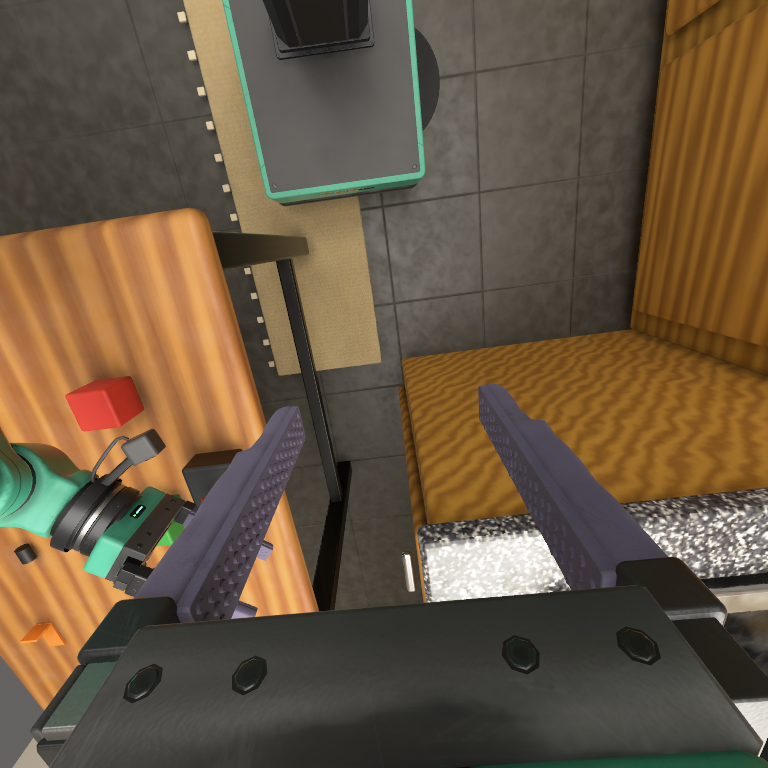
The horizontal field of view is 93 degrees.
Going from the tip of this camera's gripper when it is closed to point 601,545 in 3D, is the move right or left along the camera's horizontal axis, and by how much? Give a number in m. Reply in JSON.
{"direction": "right", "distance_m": 0.042}

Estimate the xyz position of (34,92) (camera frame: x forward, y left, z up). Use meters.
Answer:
(1.022, 0.980, 0.817)

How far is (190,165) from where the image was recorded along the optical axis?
1.09 metres

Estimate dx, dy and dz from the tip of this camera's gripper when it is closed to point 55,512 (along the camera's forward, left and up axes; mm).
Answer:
(138, 278, -95)

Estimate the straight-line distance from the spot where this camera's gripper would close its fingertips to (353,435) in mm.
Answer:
1279

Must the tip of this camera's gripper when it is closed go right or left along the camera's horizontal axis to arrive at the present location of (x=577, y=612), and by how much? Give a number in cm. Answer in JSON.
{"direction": "right", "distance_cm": 2.5}

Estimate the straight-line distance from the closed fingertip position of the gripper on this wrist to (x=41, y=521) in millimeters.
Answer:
333

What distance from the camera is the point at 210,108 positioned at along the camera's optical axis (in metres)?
1.04

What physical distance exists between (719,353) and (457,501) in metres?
0.83

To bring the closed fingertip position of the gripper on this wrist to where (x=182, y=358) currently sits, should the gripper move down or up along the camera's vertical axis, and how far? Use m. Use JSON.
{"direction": "up", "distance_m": 0.048}

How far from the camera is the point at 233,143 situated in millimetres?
1057

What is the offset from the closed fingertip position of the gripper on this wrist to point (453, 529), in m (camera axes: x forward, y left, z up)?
(0.311, -0.089, -0.178)

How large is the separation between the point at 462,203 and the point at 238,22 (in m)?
0.69

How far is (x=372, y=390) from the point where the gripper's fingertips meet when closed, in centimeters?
119.1

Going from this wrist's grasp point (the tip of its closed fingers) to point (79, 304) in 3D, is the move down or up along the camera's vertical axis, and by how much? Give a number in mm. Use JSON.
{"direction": "up", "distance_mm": 115}

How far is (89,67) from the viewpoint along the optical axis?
1002mm

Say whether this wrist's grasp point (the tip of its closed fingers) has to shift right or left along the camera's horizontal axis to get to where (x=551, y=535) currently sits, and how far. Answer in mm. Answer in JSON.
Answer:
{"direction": "right", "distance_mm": 40}

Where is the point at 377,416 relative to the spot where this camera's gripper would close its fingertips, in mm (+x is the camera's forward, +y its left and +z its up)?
(1229, 27, -112)

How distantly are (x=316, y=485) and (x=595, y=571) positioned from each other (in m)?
1.52

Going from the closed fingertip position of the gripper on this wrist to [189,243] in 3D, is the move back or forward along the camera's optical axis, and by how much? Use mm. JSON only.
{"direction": "forward", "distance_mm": 275}
